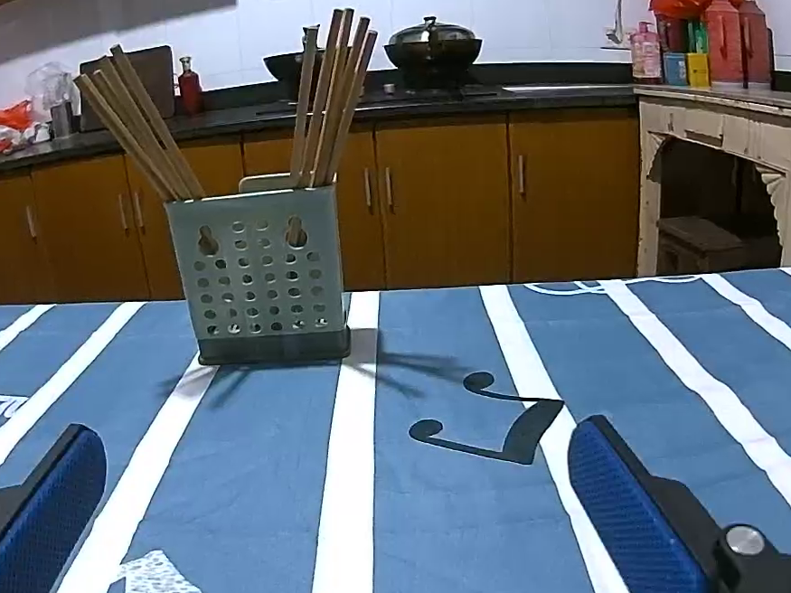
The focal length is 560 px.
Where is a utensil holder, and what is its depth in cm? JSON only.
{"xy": [256, 255], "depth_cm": 42.8}
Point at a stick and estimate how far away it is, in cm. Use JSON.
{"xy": [125, 63], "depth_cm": 35.6}
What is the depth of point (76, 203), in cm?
166.6
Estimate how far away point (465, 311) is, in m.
0.521
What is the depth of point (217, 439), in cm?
35.7
